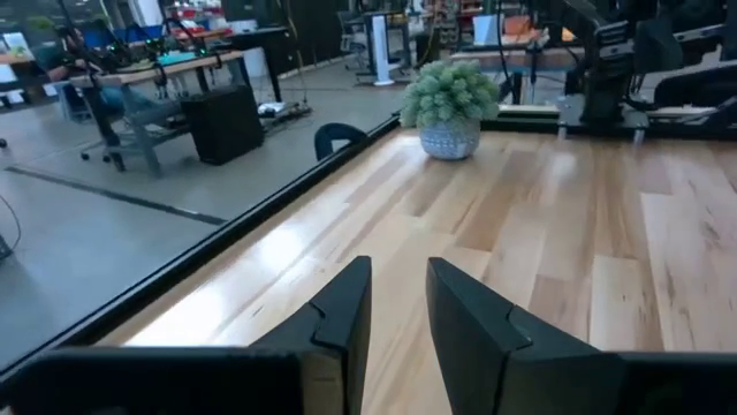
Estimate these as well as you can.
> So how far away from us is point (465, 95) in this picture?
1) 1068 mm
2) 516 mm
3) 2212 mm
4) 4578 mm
2)
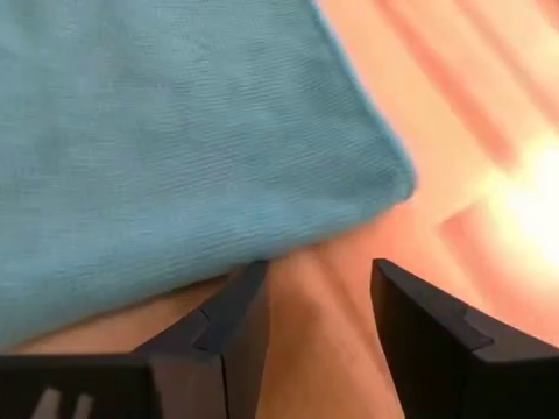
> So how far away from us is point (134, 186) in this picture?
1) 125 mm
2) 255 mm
1)
